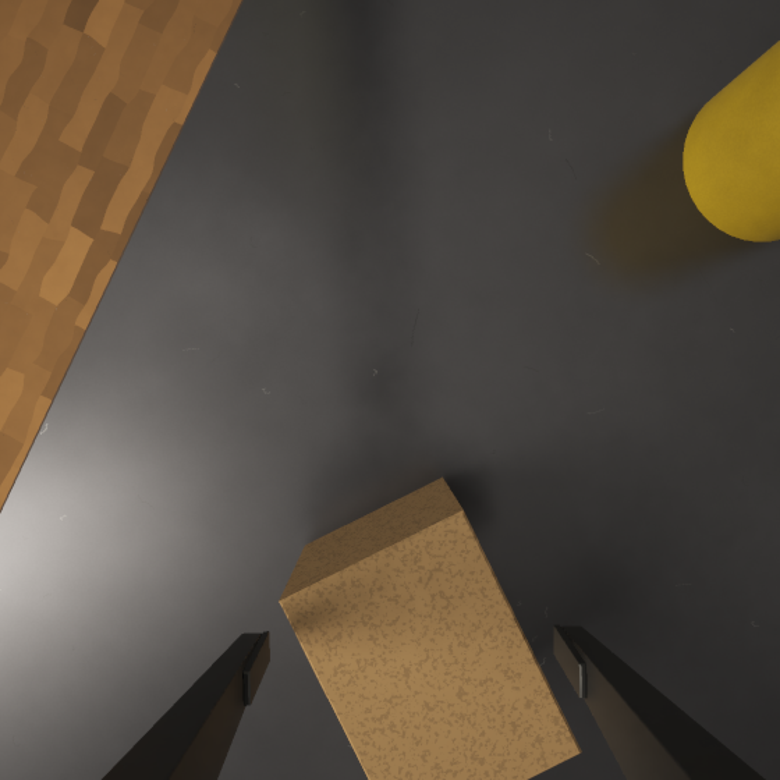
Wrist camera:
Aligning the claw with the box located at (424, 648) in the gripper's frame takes 0.2 inches to the right and 0.2 inches down.
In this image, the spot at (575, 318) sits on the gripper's right.
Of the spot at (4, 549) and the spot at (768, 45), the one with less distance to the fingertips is the spot at (4, 549).
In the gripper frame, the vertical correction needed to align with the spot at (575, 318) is 4.1 inches up.
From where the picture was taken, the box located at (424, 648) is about 5.8 inches away.
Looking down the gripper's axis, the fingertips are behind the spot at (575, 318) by 2.4 inches.
